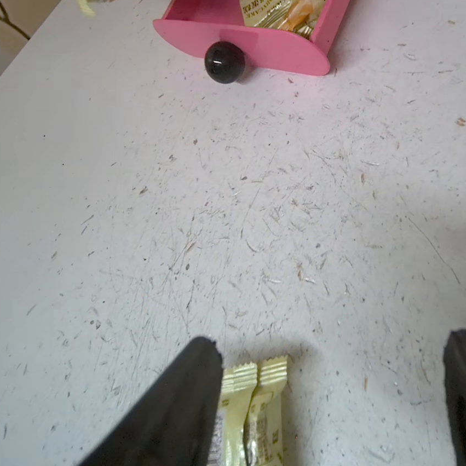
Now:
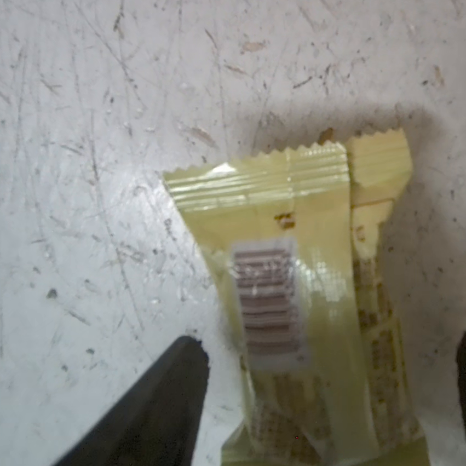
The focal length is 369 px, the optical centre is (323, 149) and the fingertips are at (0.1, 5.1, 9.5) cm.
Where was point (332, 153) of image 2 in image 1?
[251, 368]
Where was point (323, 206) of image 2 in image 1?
[242, 395]
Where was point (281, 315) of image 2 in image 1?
[215, 453]
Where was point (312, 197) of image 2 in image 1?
[240, 391]
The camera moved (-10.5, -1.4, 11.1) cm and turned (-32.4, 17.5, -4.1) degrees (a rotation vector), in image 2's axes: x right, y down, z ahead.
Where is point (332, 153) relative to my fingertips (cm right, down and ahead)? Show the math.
Match in image 1: (251, 368)
Lens distortion: small
Corrected for the turn = (251, 368) rotated by (32.4, -17.5, 4.1) degrees = (133, 137)
Disparity in x = 133 - 332 = -199 px
Pixels from centre = 133 - 323 = -190 px
Depth = (focal length · move right - pixels from centre · move ahead) / disparity = (369 · (-10.5) - (-190) · 11.1) / (-199) = (-3874.5 - (-2109)) / (-199) = -1765.5 / (-199) = 8.9 cm
Right of the camera = (x - centre x) · depth / focal length = (332 - 323) · 8.9 / 369 = 0.2 cm
Down from the camera = (y - centre y) · depth / focal length = (153 - 149) · 8.9 / 369 = 0.1 cm
From the fingertips = (right, down, depth) - fingertips = (0.2, 0.1, 8.9) - (0.1, 5.1, 9.5) = (0.1, -5.0, -0.6) cm
Between the fingers? no
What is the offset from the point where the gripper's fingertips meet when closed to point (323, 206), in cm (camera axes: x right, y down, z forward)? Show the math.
Match in image 1: (242, 395)
Lens distortion: small
Corrected for the turn = (242, 395) rotated by (32.4, -17.5, 4.1) degrees = (126, 159)
Disparity in x = 126 - 323 = -197 px
Pixels from centre = 126 - 323 = -197 px
Depth = (focal length · move right - pixels from centre · move ahead) / disparity = (369 · (-10.5) - (-197) · 11.1) / (-197) = (-3874.5 - (-2186.7)) / (-197) = -1687.8 / (-197) = 8.6 cm
Right of the camera = (x - centre x) · depth / focal length = (323 - 323) · 8.6 / 369 = 0.0 cm
Down from the camera = (y - centre y) · depth / focal length = (206 - 149) · 8.6 / 369 = 1.3 cm
From the fingertips = (right, down, depth) - fingertips = (0.0, 1.3, 8.6) - (0.1, 5.1, 9.5) = (-0.1, -3.8, -0.9) cm
Between the fingers? no
